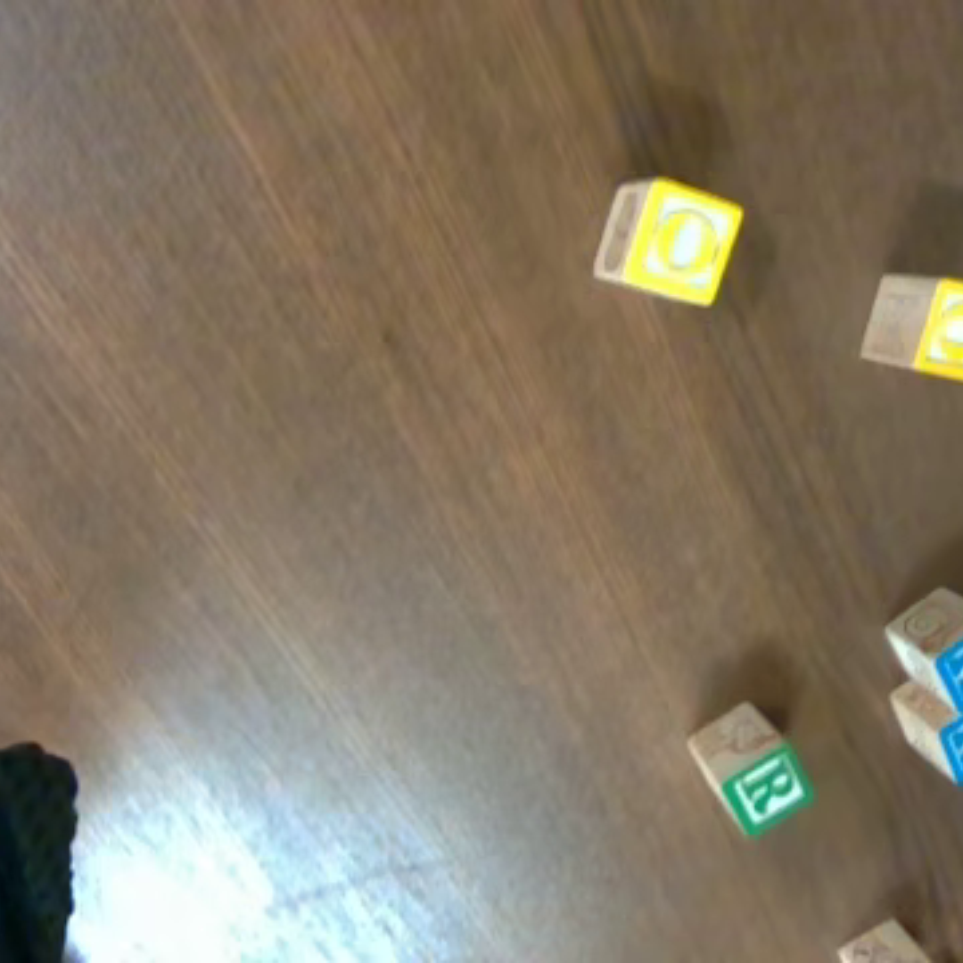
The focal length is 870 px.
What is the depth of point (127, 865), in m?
0.310
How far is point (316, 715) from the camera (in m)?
0.309
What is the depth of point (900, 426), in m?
0.326
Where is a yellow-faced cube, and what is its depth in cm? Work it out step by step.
Location: (672, 226)
Edge pixels: (607, 221), (727, 258)
Size in the image = √((727 − 607)² + (258 − 221)²) = 126 px
True size ≈ 3.9 cm
Depth = focal length × true size / size in the image = 870 × 3.9 / 126 = 26.9 cm
